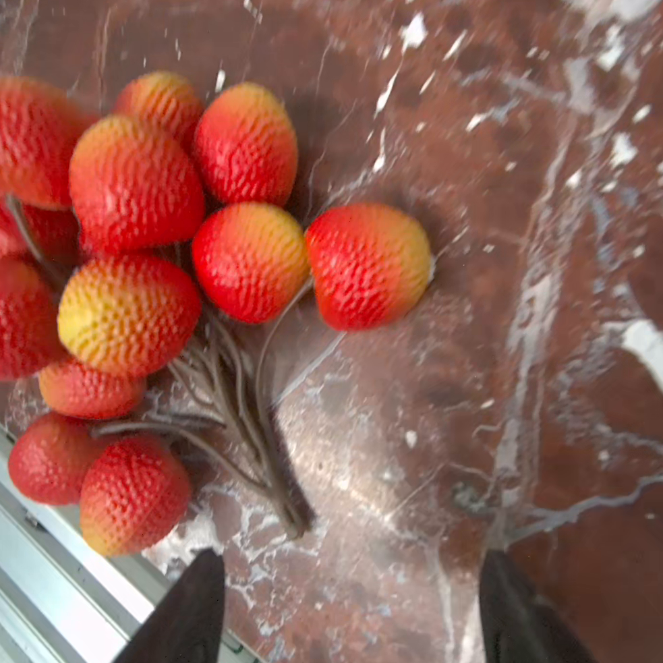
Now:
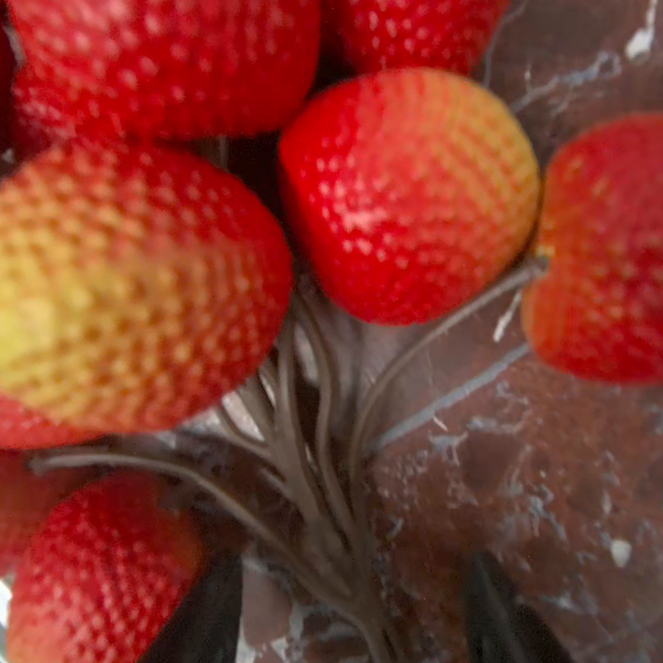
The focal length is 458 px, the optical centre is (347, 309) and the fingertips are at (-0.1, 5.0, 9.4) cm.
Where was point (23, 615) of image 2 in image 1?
[87, 494]
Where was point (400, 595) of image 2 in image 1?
[299, 491]
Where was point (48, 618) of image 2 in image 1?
[98, 490]
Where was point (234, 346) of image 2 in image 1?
[163, 326]
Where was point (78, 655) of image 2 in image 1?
[113, 508]
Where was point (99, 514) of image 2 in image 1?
[125, 446]
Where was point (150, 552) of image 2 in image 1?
[149, 458]
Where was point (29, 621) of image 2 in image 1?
[89, 494]
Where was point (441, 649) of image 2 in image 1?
[325, 520]
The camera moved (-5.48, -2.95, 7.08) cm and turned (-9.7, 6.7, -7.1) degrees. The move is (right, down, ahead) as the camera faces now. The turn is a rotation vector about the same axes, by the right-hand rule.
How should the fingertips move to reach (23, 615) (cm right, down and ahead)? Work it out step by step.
Same point in image 1: (87, 494)
Lens distortion: small
With the camera's turn undone = (87, 494) rotated by (9.7, -6.7, 7.1) degrees = (9, 383)
Disparity in y = 383 - 615 = -232 px
Pixels from centre = 383 - 309 = 74 px
Depth = (focal length * move down - pixels from centre * move ahead) / disparity = (458 * (-2.95) - 74 * 7.08) / (-232) = (-1351.1 - 523.92) / (-232) = -1875.02 / (-232) = 8.1 cm
Right of the camera: about -5.7 cm
Down from the camera: about 5.1 cm
From the fingertips = (right, down, depth) - fingertips = (-5.7, 5.1, 8.1) - (-0.1, 5.0, 9.4) = (-5.6, 0.1, -1.3) cm
Between the fingers? no
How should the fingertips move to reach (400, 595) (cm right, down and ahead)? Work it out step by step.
Same point in image 1: (299, 491)
Lens distortion: small
With the camera's turn undone = (299, 491) rotated by (9.7, -6.7, 7.1) degrees = (231, 399)
Disparity in y = 399 - 595 = -196 px
Pixels from centre = 399 - 309 = 90 px
Depth = (focal length * move down - pixels from centre * move ahead) / disparity = (458 * (-2.95) - 90 * 7.08) / (-196) = (-1351.1 - 637.2) / (-196) = -1988.3 / (-196) = 10.1 cm
Right of the camera: about 1.2 cm
Down from the camera: about 5.9 cm
From the fingertips = (right, down, depth) - fingertips = (1.2, 5.9, 10.1) - (-0.1, 5.0, 9.4) = (1.3, 0.9, 0.7) cm
Between the fingers? maybe
